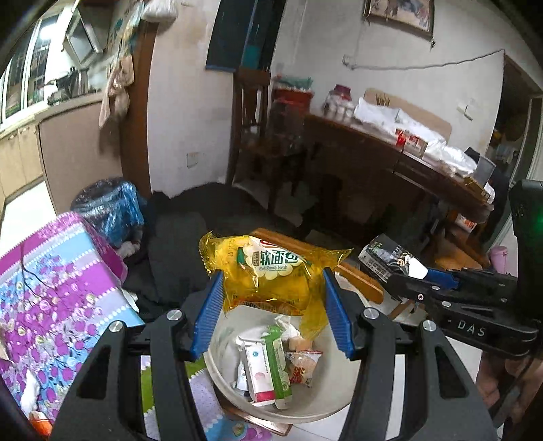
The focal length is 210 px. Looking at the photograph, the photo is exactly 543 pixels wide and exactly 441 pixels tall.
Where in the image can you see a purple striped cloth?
[51,291]

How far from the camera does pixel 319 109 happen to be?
5.144ft

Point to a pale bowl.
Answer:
(339, 400)

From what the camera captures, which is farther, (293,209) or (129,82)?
(293,209)

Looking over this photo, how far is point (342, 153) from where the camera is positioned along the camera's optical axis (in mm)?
684

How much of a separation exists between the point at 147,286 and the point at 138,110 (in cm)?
79.9

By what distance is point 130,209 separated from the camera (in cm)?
75.2

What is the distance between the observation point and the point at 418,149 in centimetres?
54.4

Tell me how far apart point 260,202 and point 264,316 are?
1149mm

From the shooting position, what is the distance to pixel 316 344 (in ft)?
1.275

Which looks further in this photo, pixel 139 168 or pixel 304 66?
pixel 304 66

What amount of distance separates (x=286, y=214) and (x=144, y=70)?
1.221 m

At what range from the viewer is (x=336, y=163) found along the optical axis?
715 mm

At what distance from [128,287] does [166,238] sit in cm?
29.7

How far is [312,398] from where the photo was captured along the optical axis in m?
0.294

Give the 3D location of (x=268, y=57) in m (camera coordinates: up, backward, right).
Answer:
(1.453, -1.385, -0.043)

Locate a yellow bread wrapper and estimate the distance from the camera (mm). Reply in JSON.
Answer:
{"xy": [272, 278], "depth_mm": 118}

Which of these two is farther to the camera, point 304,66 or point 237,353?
point 304,66

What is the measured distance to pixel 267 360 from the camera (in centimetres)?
34.4

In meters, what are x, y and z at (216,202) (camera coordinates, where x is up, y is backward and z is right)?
(0.123, -1.124, -0.320)
